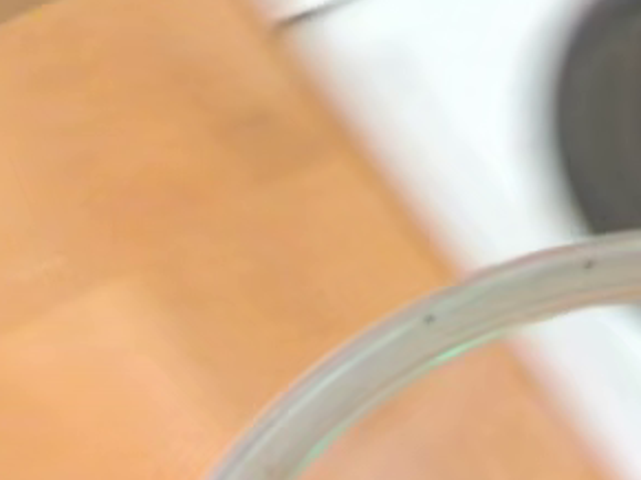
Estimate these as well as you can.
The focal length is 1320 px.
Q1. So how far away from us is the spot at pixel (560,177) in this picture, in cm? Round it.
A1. About 51 cm from the camera.

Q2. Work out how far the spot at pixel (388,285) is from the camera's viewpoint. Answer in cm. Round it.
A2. Approximately 48 cm.

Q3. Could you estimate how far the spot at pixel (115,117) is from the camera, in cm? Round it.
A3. Around 51 cm.

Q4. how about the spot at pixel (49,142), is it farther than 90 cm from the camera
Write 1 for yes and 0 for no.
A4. 0

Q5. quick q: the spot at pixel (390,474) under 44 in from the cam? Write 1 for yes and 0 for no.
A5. 1

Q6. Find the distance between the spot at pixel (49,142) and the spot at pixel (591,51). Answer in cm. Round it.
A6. The distance is about 22 cm.

